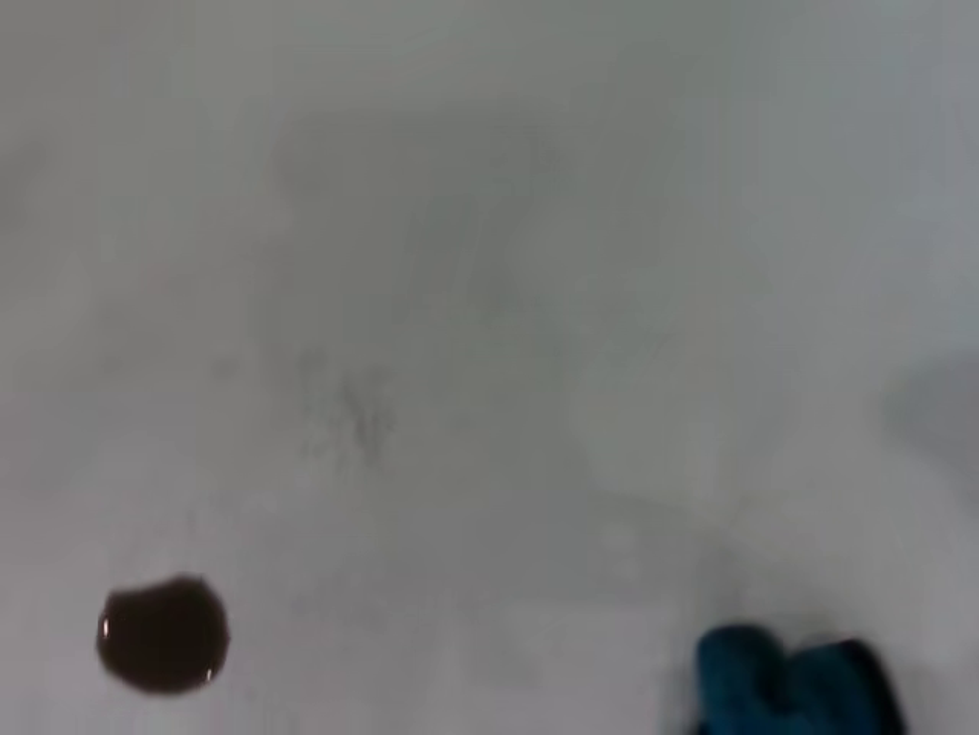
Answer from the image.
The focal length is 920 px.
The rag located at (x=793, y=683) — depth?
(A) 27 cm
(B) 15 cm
A
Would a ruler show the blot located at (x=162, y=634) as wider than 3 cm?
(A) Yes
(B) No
A
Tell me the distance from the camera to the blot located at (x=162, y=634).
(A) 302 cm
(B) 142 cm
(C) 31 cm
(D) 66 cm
C
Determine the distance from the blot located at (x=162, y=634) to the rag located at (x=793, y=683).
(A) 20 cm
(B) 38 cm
A
